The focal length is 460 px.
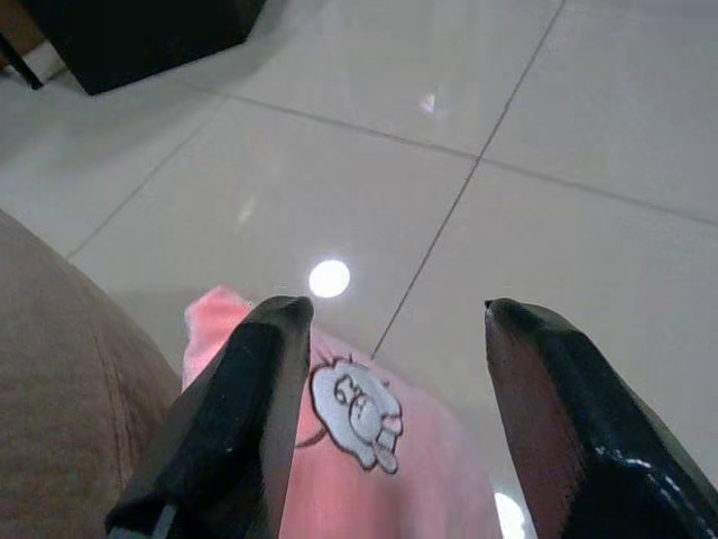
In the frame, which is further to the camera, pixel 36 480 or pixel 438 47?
pixel 438 47

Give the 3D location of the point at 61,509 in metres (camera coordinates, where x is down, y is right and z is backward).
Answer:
(0.102, -0.128, -0.196)

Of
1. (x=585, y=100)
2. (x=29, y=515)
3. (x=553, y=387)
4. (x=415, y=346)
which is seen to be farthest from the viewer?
(x=585, y=100)

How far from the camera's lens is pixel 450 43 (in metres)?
0.937

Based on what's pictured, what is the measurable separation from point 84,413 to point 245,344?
209 millimetres

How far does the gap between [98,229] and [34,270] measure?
22.92 inches

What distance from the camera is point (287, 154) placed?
0.833 meters

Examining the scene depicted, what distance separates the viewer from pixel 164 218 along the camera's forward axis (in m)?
0.797

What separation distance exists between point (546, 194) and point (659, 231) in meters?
0.160

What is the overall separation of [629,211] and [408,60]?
51.5 cm

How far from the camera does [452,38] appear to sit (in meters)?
0.943

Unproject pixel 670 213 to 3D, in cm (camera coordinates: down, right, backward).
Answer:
(-7.9, 44.4, -66.5)

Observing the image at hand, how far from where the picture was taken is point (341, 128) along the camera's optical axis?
846mm

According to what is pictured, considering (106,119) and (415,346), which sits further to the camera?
(106,119)

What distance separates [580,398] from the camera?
0.208 ft

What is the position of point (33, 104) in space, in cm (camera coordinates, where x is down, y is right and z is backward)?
(-37.1, -74.8, -104.5)

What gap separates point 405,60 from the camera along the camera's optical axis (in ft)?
3.041

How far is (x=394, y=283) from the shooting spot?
65.8 centimetres

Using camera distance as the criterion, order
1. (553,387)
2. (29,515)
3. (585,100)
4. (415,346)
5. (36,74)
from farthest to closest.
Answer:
(36,74)
(585,100)
(415,346)
(29,515)
(553,387)

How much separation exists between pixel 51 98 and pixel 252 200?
0.649m

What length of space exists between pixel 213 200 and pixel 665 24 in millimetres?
911

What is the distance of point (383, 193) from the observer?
755mm

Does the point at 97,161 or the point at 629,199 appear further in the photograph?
the point at 97,161
